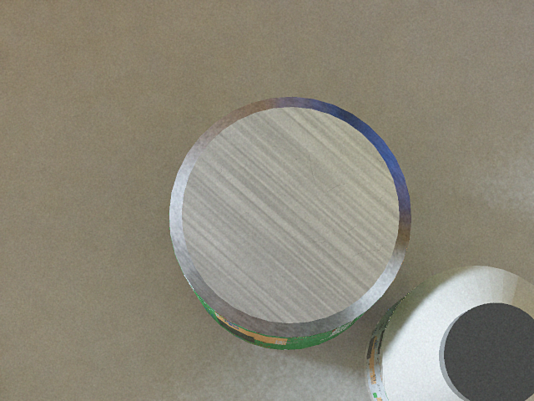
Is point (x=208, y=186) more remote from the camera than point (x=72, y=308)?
Nope
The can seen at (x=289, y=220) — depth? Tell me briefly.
Estimated at 18.4 inches.
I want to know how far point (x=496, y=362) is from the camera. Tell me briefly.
It's about 17.3 inches away.
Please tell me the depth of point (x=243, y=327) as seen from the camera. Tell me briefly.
Point (x=243, y=327) sits about 18.4 inches away.
